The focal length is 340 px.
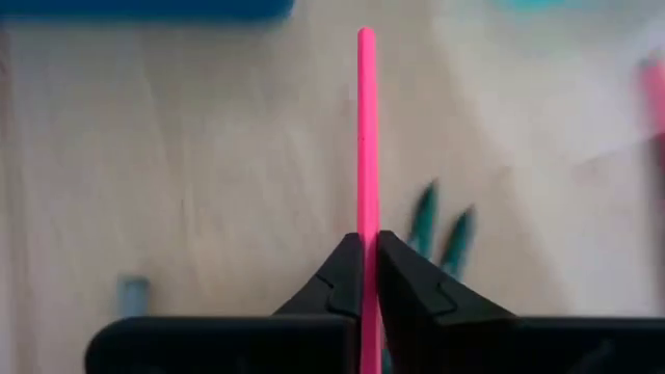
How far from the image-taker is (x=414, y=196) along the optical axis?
146 mm

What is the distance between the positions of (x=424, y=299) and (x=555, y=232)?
127 mm

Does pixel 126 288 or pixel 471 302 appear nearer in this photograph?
pixel 471 302

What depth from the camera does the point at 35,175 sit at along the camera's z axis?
0.115 metres

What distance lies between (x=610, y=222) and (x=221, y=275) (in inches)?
7.22

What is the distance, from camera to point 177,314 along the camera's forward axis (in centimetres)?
11.1

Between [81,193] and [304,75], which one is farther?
[304,75]

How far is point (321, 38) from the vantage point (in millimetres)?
164

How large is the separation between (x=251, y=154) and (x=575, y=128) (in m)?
0.172

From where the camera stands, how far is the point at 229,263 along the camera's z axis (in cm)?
12.0

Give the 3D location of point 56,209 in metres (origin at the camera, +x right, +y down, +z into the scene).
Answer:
(-0.094, 0.007, 0.113)

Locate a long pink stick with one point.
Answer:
[365, 135]

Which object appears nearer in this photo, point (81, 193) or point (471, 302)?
point (471, 302)

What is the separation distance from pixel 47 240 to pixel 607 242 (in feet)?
0.762

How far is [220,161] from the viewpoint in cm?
13.2

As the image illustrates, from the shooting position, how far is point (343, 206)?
137mm

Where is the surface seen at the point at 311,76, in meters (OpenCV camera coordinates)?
(-0.011, -0.052, 0.155)

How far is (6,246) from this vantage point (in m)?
0.106
